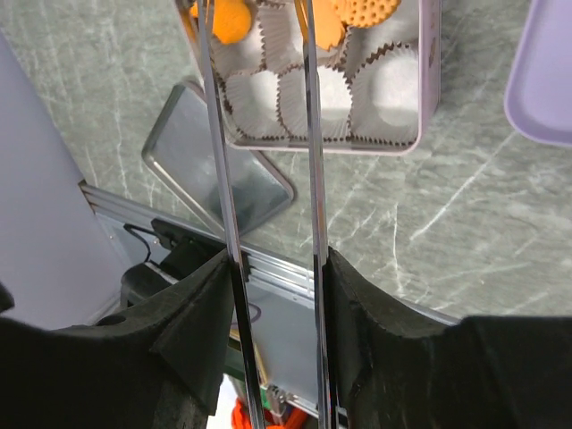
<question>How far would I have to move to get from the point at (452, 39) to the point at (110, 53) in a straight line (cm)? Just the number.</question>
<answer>37.8</answer>
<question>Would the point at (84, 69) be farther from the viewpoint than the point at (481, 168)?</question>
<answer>yes</answer>
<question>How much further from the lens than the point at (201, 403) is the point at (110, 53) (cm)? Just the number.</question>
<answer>32.2</answer>
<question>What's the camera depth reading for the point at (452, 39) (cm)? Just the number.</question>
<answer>24.1</answer>
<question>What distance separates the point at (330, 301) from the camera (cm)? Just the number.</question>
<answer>13.0</answer>
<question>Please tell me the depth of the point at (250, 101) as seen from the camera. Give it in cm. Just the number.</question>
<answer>33.8</answer>
